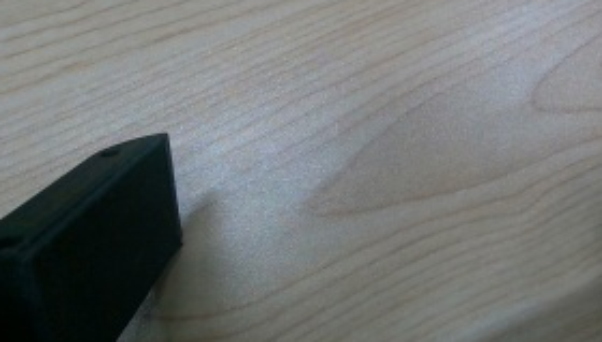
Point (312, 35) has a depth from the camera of 11.7 cm.
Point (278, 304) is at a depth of 9.5 cm.
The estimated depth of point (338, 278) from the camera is 9.5 cm.
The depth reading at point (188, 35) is 12.1 cm.
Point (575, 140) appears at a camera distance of 9.9 cm.
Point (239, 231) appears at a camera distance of 10.1 cm.
